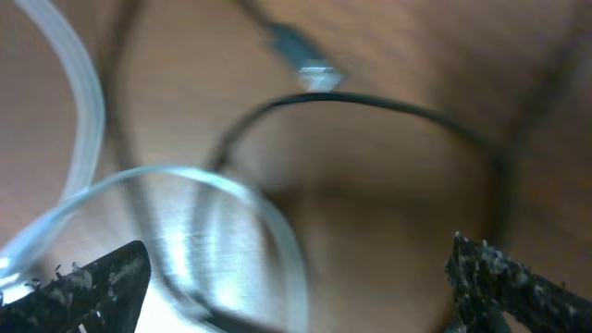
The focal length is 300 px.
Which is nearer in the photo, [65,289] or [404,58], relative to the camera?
[65,289]

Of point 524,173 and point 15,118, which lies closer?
point 524,173

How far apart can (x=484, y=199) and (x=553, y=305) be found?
0.300ft

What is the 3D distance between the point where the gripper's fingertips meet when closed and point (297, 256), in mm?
57

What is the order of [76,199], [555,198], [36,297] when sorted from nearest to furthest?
[36,297], [555,198], [76,199]

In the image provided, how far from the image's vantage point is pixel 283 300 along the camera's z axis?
0.491 feet

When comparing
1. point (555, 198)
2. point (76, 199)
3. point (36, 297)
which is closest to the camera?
point (36, 297)

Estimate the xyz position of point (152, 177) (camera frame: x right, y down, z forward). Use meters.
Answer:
(-0.076, 0.006, 0.160)

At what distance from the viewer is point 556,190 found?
0.466ft

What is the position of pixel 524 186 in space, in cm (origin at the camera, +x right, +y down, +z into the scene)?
(11.1, 1.0, 14.3)

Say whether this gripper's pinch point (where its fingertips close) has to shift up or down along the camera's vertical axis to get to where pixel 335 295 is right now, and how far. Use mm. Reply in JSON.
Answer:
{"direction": "down", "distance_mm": 29}

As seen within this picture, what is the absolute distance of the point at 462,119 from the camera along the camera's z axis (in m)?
0.15

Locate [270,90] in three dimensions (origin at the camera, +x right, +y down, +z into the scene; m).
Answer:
(-0.012, -0.039, 0.158)

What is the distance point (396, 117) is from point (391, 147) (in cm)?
1.5

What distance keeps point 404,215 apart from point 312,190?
4.7cm

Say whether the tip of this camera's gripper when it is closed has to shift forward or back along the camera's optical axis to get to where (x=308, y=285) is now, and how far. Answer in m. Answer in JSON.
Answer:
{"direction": "forward", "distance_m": 0.054}

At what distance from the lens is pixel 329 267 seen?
14.9cm

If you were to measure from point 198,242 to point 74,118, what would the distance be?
0.10 meters

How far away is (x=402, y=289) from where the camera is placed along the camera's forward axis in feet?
0.47

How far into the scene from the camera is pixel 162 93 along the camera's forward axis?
163mm

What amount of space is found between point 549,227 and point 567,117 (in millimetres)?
54

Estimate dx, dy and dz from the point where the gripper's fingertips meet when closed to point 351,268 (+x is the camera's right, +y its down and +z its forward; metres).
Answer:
(0.029, 0.016, 0.053)

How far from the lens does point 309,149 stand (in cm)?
15.4

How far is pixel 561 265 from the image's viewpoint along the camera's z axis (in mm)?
139

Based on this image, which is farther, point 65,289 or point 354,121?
point 354,121

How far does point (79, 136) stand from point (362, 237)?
0.16 meters

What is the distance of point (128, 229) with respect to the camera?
0.16 metres
